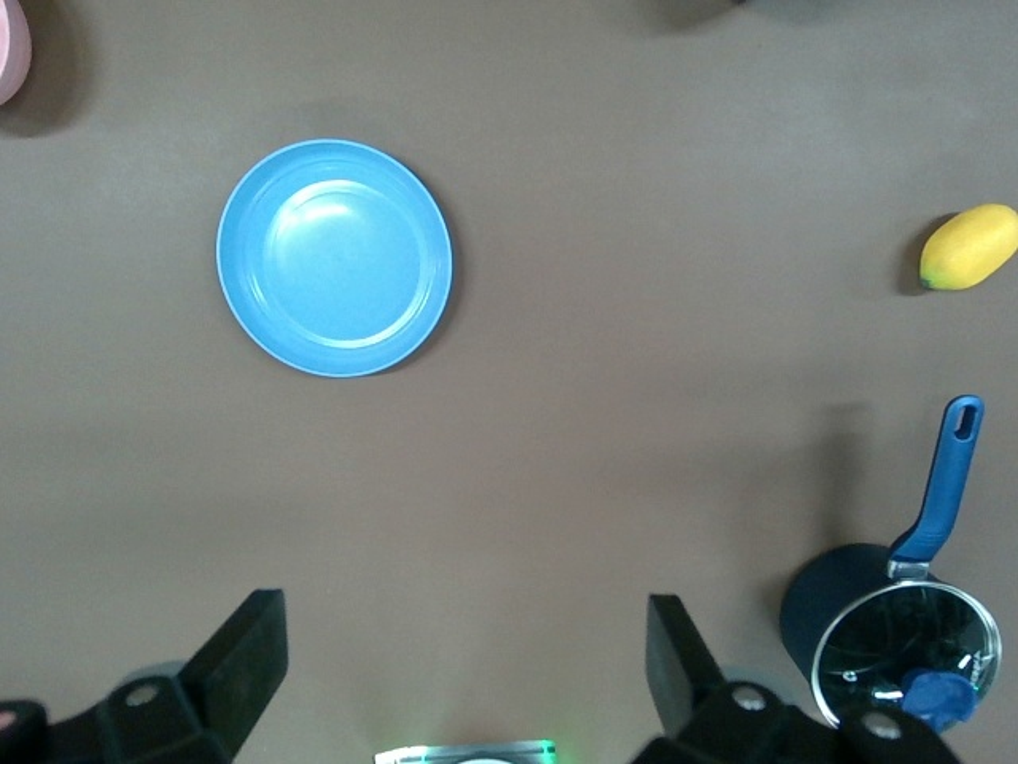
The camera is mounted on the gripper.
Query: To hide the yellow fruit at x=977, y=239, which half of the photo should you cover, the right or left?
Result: Right.
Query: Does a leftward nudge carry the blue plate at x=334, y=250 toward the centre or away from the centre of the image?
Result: Away from the centre.
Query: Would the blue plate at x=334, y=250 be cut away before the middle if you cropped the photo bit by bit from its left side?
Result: Yes.
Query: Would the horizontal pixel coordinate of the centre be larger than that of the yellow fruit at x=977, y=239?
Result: No.
